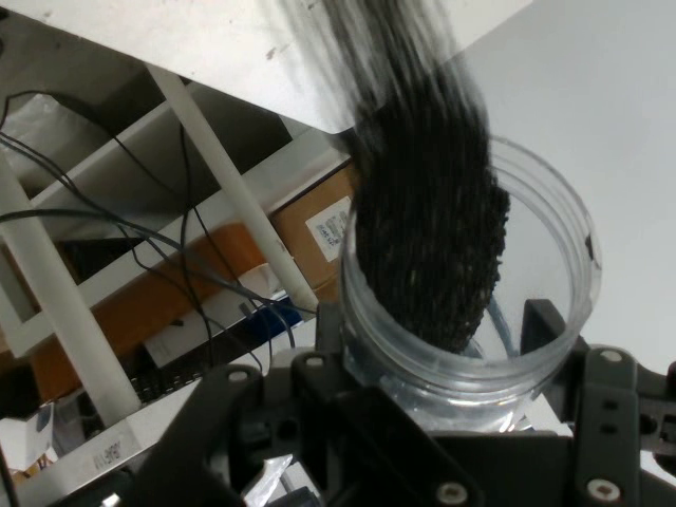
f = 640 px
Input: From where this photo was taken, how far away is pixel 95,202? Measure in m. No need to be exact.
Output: Estimated at 1.35 m.
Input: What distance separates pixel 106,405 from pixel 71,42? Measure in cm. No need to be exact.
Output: Best guess: 83 cm.
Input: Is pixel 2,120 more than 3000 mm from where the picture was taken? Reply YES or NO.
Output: NO.
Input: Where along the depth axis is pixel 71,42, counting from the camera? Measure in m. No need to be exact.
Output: It's roughly 1.19 m from the lens.
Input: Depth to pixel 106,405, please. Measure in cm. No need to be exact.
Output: The camera is 61 cm from pixel 106,405.
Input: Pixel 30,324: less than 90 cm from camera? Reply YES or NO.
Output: NO.
